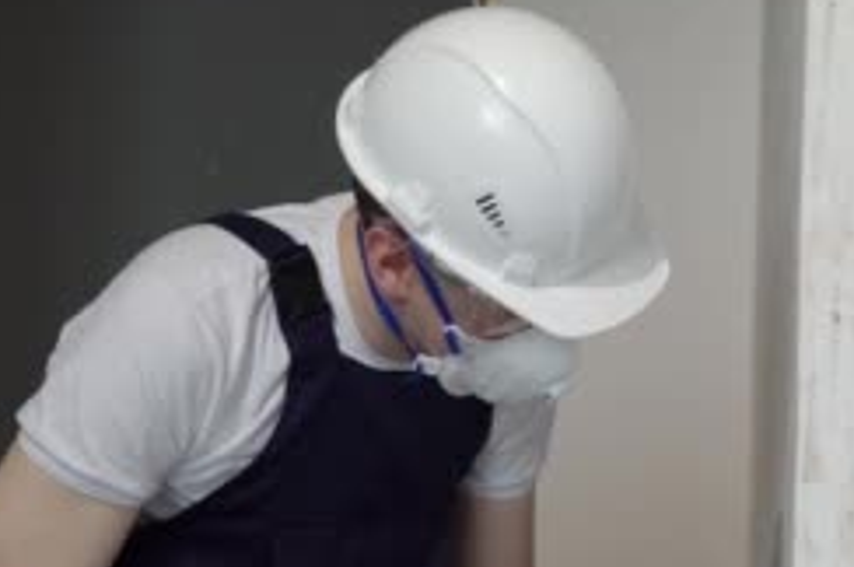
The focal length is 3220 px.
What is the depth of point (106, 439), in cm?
243.0
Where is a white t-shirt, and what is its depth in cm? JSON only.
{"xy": [208, 372], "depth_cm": 247.8}
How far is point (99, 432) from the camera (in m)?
2.43
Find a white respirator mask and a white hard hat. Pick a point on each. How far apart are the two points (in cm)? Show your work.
White respirator mask: at (477, 355), depth ≈ 253.5 cm
White hard hat: at (509, 166), depth ≈ 244.5 cm
Difference across the image ≈ 14.3 cm
Depth difference = 253.5 − 244.5 = 9.0 cm
Total distance = √(difference across the image² + depth difference²) = √(14.3² + 9.0²) = 16.9 cm
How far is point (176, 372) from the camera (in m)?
2.45
